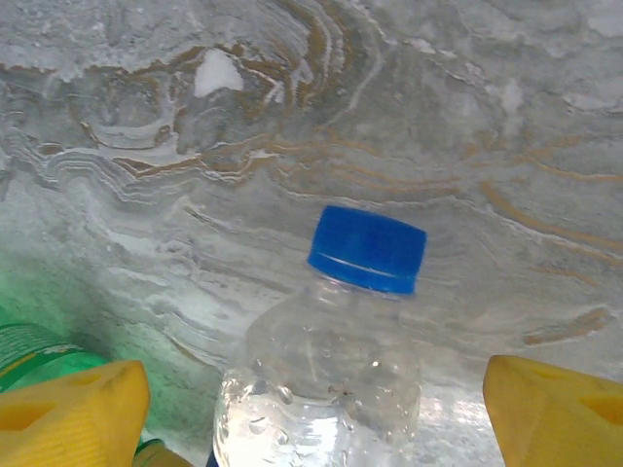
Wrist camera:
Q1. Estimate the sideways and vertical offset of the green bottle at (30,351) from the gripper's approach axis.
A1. The in-plane displacement from the gripper axis to the green bottle at (30,351) amounts to 4.1in to the left and 1.0in down.

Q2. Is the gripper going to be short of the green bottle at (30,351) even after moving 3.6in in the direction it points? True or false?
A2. false

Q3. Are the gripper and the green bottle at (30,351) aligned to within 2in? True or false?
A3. false

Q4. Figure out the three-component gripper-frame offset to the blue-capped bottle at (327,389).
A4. The move is 0.1in to the right, 0.4in down and 0.2in forward.

